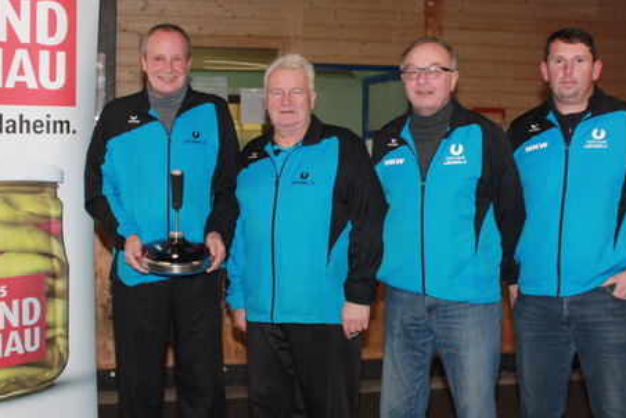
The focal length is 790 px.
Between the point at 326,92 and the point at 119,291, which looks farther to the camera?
the point at 326,92

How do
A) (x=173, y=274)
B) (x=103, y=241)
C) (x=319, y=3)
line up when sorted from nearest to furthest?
(x=173, y=274) → (x=103, y=241) → (x=319, y=3)

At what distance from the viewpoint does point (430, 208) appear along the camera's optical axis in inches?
101

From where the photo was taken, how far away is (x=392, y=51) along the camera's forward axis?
7255 millimetres

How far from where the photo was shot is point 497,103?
7.53 m

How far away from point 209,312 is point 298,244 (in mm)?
519

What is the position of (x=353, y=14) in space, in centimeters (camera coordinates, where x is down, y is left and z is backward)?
(-179, -38, -718)

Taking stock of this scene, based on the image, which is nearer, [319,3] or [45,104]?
[45,104]

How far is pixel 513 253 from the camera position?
273 centimetres

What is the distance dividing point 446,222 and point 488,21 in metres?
5.41

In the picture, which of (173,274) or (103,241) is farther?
(103,241)

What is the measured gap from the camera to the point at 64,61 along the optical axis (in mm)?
2668

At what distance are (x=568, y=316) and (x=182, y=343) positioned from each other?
1377 mm

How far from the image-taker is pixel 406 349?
268 cm

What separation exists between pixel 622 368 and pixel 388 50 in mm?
5075

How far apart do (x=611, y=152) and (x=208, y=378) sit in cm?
164

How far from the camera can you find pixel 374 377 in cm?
502

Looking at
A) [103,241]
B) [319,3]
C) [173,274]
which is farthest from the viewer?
[319,3]

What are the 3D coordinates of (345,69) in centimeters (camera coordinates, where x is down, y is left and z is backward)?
(-129, -30, -723)

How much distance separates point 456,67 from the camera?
2635mm

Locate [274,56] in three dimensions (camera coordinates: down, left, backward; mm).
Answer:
(-1406, 350, -7177)

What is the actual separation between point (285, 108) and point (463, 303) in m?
0.87

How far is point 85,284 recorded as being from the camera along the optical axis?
279cm
